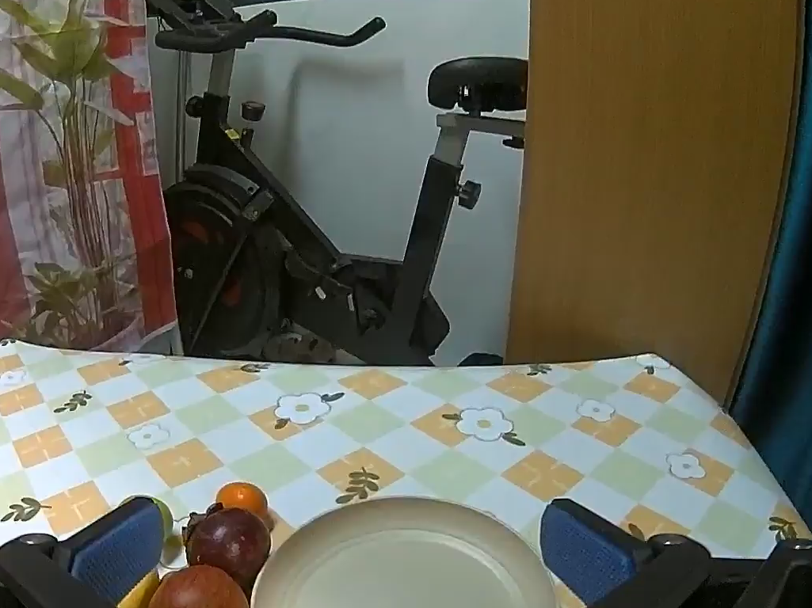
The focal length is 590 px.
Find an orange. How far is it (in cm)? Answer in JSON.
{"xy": [244, 492], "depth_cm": 44.1}
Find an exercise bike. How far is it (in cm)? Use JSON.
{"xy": [257, 271], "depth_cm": 137.6}
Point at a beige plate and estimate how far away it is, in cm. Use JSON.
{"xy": [385, 578], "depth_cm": 39.7}
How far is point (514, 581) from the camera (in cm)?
37.8
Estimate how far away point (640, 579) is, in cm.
7.2
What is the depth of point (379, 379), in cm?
64.2
